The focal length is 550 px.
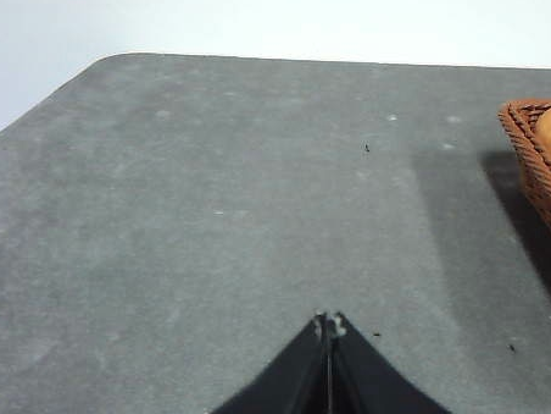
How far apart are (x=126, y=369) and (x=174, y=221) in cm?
13.4

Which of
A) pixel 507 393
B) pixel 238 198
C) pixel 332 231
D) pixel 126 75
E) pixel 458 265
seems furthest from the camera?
pixel 126 75

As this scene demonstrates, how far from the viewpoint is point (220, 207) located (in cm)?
41.0

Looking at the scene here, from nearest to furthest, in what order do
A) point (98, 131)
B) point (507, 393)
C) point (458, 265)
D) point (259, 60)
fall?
point (507, 393) < point (458, 265) < point (98, 131) < point (259, 60)

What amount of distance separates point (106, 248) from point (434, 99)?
1.305 feet

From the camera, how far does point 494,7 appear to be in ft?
2.203

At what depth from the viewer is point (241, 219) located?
0.396m

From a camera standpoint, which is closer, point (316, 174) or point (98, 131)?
point (316, 174)

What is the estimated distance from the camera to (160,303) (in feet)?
1.049

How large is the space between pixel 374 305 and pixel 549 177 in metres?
0.131

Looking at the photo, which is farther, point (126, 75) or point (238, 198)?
point (126, 75)

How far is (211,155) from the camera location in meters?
0.482

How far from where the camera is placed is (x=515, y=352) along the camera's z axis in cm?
28.0

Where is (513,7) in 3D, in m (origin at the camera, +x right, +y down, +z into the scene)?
(0.294, -0.246, 0.669)

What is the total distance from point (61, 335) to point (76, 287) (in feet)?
0.130

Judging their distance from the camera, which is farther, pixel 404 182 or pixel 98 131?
pixel 98 131

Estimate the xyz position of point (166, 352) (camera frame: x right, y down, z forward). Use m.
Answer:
(-0.055, 0.074, 0.288)

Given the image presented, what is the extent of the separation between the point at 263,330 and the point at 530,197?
22.4cm

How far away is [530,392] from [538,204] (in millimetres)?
156

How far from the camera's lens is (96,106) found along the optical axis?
0.585 meters

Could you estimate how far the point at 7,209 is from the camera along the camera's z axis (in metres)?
0.412

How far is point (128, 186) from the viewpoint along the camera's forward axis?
1.437 feet

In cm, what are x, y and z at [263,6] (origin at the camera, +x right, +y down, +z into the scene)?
(-1.3, -24.8, 69.9)
